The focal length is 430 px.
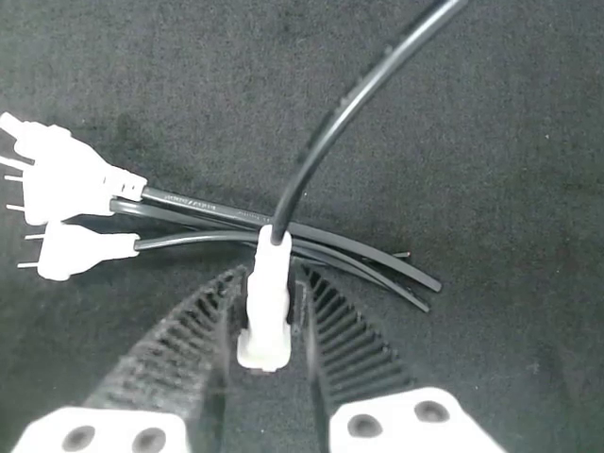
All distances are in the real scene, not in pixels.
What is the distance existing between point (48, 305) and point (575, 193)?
232 mm

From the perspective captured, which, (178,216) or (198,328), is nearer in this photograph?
(198,328)

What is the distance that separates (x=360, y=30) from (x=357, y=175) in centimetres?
6.5

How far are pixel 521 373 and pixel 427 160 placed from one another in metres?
0.097

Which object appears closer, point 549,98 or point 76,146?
point 76,146

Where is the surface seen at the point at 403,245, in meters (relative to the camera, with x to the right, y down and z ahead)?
(0.046, 0.011, 0.185)

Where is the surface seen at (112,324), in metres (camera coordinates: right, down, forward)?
(-0.079, 0.044, 0.185)

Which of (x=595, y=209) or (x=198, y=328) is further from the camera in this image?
(x=595, y=209)

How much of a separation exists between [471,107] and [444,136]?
0.017 m

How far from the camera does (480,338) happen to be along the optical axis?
181mm

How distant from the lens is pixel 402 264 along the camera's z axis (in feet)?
0.581

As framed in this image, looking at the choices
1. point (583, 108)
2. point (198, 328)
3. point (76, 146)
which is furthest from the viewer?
point (583, 108)

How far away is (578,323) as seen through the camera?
181mm

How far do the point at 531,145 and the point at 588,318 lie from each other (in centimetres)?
7.7

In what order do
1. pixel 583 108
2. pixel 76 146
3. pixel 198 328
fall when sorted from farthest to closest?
pixel 583 108, pixel 76 146, pixel 198 328

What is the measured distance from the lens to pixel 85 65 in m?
0.195

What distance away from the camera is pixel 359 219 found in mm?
186

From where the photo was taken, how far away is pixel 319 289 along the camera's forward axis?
12.1 centimetres

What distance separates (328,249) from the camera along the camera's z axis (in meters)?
0.175

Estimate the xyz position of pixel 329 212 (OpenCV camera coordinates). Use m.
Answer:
(0.014, -0.004, 0.186)

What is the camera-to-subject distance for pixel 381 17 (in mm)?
192

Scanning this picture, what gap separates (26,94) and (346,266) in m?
0.163

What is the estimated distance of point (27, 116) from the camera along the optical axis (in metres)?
0.194
